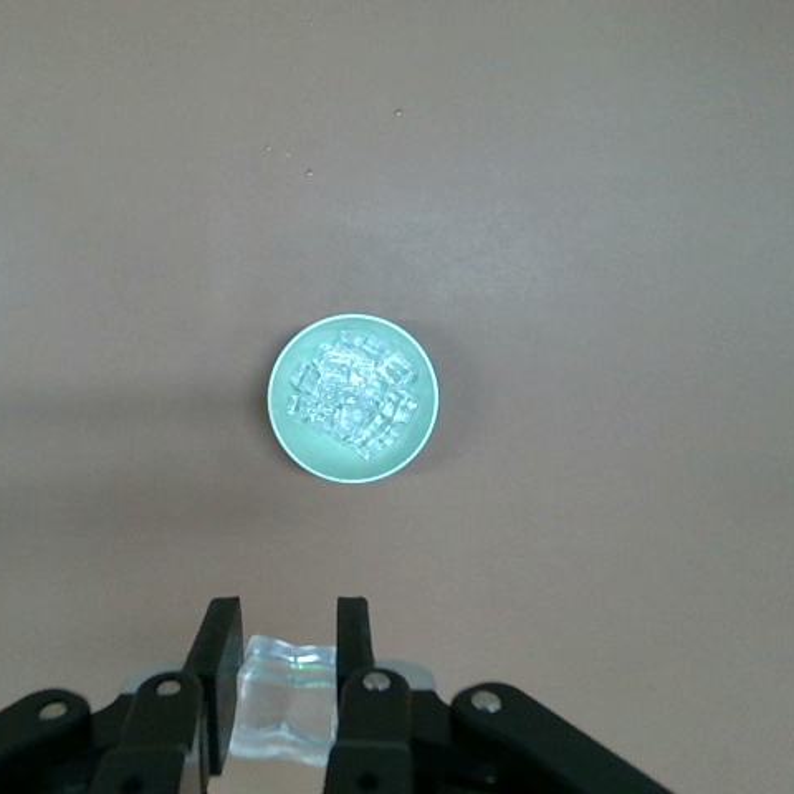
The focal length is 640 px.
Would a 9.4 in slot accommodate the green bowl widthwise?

yes

